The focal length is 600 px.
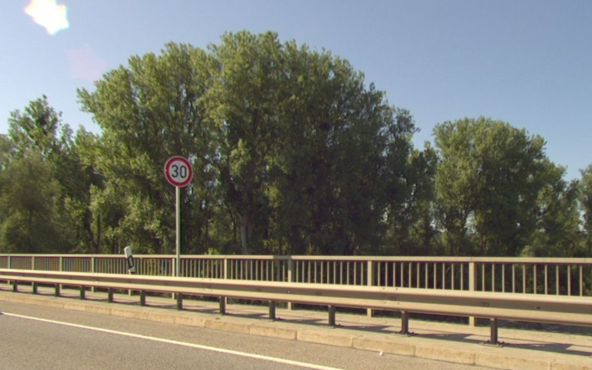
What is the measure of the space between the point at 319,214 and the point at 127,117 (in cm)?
2672

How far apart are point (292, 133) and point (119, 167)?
22.8 metres

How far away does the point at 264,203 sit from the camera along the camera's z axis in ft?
240

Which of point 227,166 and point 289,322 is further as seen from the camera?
point 227,166

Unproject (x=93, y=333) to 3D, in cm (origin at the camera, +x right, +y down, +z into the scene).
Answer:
(-346, 247, 1031)

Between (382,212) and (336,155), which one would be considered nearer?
(336,155)

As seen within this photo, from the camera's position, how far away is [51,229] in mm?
65693

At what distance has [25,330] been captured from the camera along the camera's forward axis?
35.6 ft

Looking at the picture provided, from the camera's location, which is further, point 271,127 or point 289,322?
point 271,127

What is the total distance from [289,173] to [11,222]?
2935 centimetres

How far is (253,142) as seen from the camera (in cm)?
7335

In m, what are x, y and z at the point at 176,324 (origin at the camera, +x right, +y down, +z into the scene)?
(-2.13, 2.42, 10.67)

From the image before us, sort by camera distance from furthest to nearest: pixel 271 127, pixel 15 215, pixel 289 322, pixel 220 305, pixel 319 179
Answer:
pixel 319 179 → pixel 271 127 → pixel 15 215 → pixel 220 305 → pixel 289 322

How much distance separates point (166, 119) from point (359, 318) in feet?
221

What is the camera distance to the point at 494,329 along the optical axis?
7.09 meters

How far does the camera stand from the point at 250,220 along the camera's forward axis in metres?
74.0

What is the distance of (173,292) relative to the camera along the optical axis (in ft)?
37.3

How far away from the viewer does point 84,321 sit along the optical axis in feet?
39.3

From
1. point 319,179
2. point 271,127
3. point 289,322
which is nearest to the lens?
point 289,322

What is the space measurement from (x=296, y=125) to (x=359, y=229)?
1552 centimetres

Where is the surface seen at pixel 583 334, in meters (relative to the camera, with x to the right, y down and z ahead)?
(3.79, 1.90, 7.56)

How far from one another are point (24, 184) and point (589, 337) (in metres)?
64.5

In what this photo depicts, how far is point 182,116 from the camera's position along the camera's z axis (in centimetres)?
8058
